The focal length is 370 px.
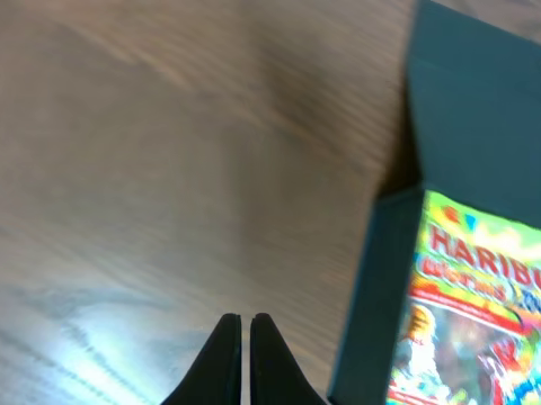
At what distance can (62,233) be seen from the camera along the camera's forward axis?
0.948ft

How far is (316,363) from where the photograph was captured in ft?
1.048

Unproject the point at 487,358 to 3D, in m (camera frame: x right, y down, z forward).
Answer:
(0.157, 0.113, 0.275)

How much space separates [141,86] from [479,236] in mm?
310

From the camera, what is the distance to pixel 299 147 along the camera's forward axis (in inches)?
13.72

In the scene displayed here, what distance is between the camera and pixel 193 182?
32.0cm

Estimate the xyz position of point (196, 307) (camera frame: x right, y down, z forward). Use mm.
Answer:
(-63, 89, 304)

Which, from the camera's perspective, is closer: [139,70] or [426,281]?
[426,281]

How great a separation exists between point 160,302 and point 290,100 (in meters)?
0.219

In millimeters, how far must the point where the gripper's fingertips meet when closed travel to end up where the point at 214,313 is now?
224

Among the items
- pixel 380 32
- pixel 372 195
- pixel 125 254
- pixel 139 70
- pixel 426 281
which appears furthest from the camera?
pixel 380 32

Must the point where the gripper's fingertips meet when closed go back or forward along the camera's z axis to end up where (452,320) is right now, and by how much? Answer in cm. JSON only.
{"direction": "forward", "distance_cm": 17.6}

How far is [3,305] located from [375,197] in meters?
0.333

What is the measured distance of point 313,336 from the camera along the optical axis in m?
0.323

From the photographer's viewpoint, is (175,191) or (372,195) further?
(372,195)

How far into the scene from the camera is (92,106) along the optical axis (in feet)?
1.021

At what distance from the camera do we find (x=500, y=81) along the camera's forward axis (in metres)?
0.411

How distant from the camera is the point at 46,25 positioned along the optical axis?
31.4cm

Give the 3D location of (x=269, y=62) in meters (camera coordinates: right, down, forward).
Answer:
(-0.001, -0.136, 0.356)

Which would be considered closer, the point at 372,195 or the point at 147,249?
the point at 147,249

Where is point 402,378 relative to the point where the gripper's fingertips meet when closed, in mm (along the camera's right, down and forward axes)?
(101, 91, 169)

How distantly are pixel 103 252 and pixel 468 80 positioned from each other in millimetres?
397

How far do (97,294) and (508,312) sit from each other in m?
0.317

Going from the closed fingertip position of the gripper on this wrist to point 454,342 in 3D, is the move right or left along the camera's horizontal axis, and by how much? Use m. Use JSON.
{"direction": "right", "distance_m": 0.139}

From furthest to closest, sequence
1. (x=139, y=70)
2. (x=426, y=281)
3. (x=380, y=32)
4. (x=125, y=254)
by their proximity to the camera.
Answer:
(x=380, y=32)
(x=139, y=70)
(x=125, y=254)
(x=426, y=281)

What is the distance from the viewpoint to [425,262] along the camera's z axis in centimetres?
27.6

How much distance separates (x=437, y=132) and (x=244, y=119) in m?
0.171
